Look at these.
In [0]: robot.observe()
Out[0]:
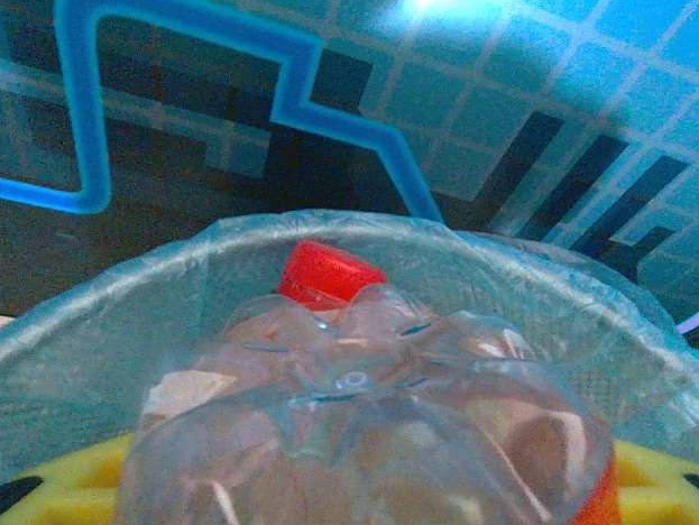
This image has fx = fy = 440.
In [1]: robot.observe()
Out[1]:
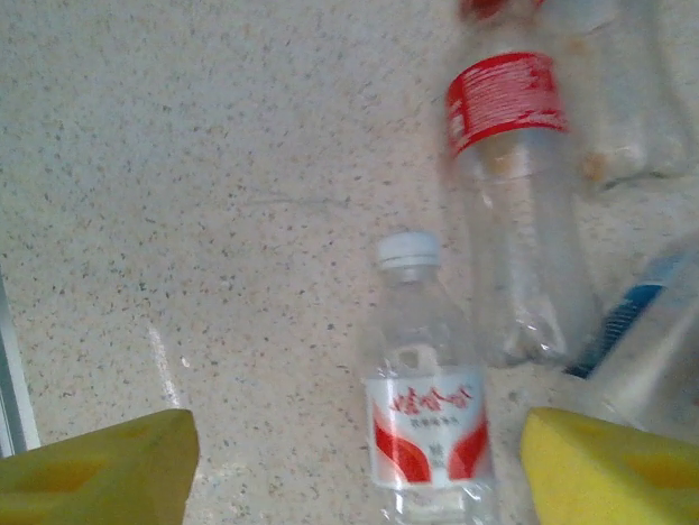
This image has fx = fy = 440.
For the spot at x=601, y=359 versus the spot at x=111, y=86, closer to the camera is the spot at x=601, y=359.
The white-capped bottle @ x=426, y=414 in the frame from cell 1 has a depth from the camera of 196 mm.
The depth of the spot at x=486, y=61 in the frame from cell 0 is 211 mm.
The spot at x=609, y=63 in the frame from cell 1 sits 233 mm from the camera.
